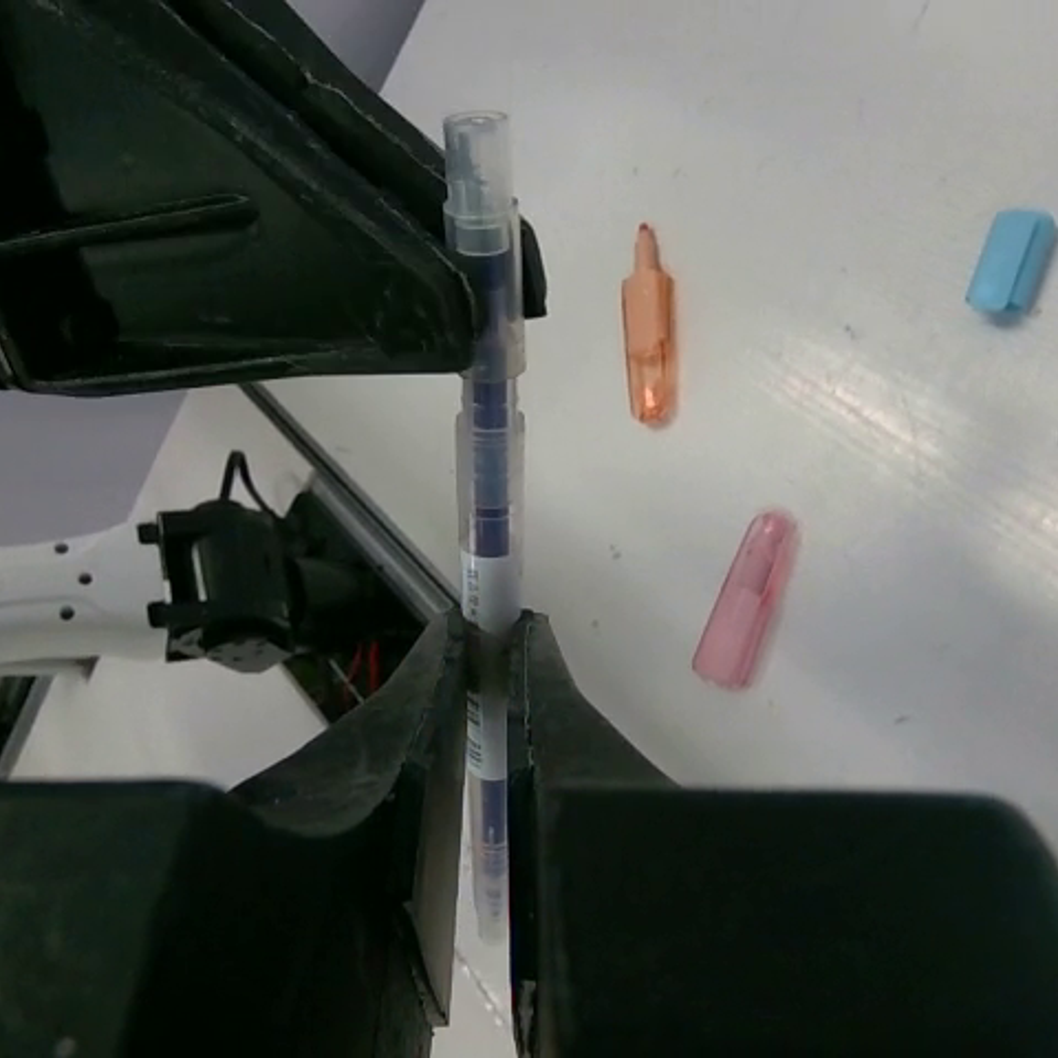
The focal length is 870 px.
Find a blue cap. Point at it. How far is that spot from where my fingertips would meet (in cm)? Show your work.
Where the fingertips would meet: at (491, 634), depth ≈ 14.9 cm
Blue cap: at (1019, 247), depth ≈ 35.0 cm
Ahead = object depth - fingertip depth = 35.0 - 14.9 = 20.1 cm
Right of the fingertips ≈ 20.8 cm
Down from the fingertips ≈ -13.1 cm
Straight-line distance = √(ahead² + right² + down²) = √(20.1² + 20.8² + (-13.1)²) = 31.8 cm
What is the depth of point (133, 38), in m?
0.110
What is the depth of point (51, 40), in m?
0.118
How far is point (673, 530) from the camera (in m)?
0.448
